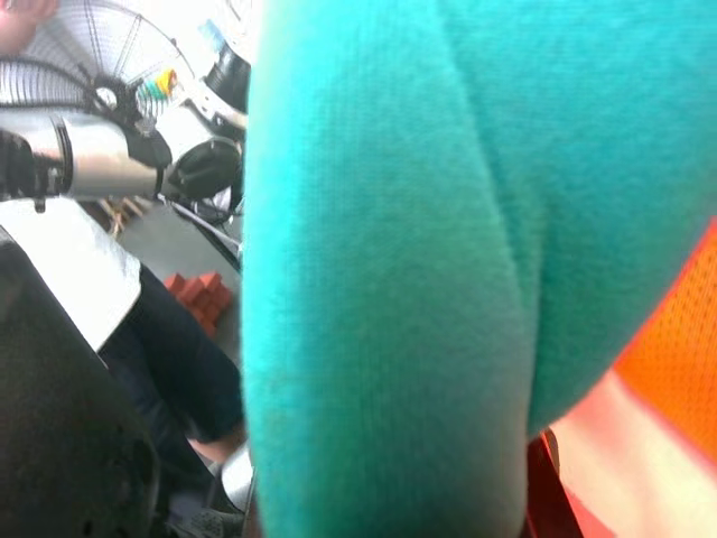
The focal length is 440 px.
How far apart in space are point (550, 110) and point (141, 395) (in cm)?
80.8

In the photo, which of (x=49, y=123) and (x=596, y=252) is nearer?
(x=596, y=252)

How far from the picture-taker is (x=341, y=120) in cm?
5.6

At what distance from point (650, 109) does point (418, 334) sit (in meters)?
0.041

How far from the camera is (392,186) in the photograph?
0.056 metres

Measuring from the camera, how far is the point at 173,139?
360 millimetres

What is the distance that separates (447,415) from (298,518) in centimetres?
2.5

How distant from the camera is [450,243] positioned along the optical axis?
5.6cm

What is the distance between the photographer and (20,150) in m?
0.294

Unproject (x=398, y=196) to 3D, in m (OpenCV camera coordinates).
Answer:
(0.006, -0.009, 0.056)

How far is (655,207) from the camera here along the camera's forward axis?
57 mm

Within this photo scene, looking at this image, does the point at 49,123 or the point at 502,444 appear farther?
the point at 49,123

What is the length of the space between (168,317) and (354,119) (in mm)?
855

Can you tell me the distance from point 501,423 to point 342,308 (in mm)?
28

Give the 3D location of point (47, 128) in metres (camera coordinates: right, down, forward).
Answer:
(-0.222, -0.103, 0.317)

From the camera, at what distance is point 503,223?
5.9 centimetres

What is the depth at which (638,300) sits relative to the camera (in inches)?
2.43

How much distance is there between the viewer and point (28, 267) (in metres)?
0.229

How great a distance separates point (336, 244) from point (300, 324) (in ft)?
0.037

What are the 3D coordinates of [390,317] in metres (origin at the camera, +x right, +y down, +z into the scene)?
(0.005, 0.006, 0.057)

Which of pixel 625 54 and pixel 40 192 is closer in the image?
pixel 625 54
